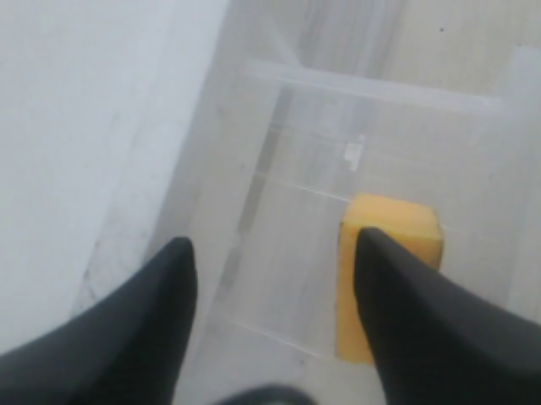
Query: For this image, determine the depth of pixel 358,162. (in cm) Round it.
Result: 36
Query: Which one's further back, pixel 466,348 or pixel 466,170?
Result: pixel 466,170
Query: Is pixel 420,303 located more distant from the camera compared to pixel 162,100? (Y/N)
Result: N.
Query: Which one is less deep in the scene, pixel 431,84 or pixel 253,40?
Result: pixel 253,40
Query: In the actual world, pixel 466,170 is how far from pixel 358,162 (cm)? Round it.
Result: 8
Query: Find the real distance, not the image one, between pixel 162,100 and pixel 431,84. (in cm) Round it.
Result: 28
